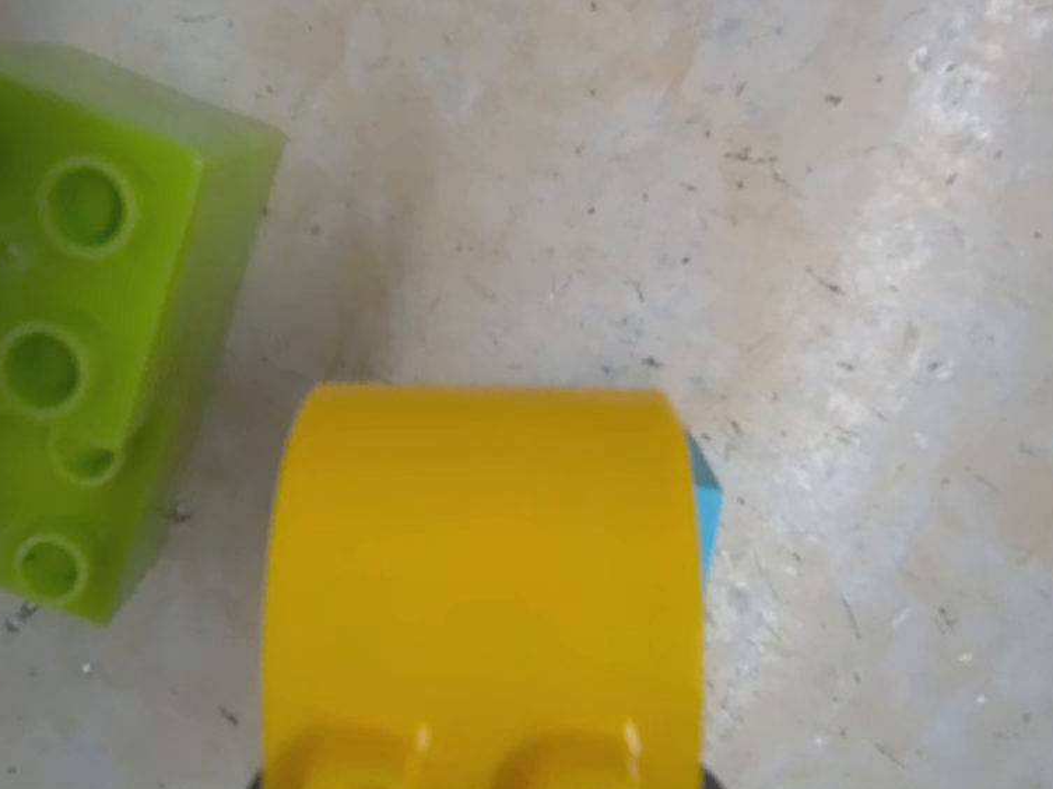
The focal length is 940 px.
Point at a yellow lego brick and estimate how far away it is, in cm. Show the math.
Location: (485, 610)
Edge pixels: (264, 719), (699, 719)
Size in the image = 699 - 264 = 435 px
Real size ≈ 3.0 cm
Depth = focal length × real size / size in the image = 940 × 3.0 / 435 = 6.5 cm
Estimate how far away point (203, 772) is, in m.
0.144
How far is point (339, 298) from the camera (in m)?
0.130
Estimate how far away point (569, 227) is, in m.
0.128
